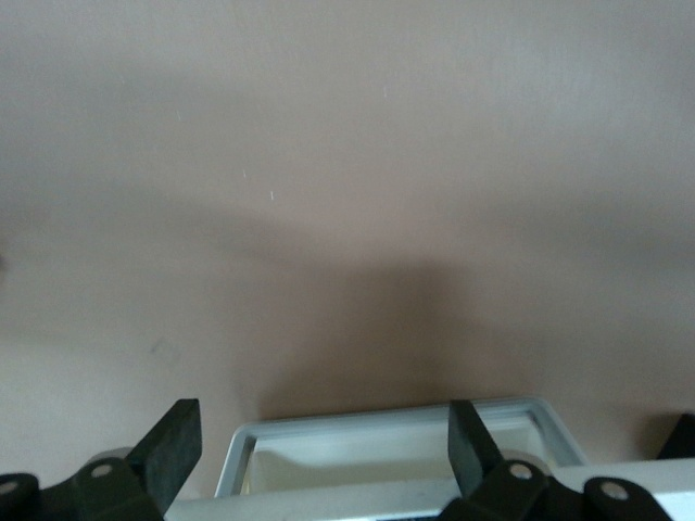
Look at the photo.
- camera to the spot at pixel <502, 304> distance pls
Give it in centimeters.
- I'd estimate 34.8 centimeters.
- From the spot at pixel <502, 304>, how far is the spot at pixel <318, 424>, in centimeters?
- That's roughly 19.5 centimeters.
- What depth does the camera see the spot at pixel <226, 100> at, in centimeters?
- Its depth is about 29.1 centimeters.
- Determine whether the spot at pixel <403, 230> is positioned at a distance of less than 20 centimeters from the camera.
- No
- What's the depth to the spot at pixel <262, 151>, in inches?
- I'd say 11.9 inches.
